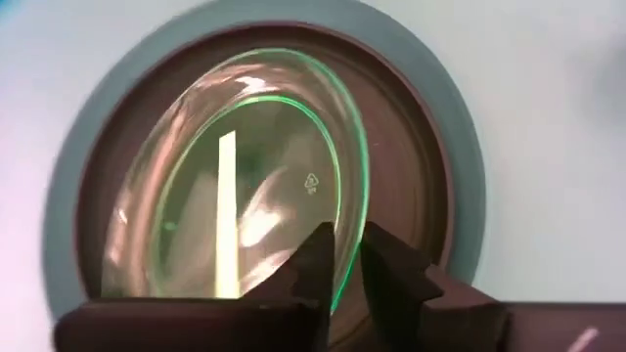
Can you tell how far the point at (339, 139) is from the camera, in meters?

0.162 meters.

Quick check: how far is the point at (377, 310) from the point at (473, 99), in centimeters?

14.8 centimeters.

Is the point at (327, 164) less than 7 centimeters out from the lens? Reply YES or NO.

NO.

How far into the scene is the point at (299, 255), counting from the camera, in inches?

3.0 inches.

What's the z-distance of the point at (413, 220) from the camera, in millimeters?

146 millimeters.

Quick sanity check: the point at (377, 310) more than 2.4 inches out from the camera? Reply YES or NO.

YES.

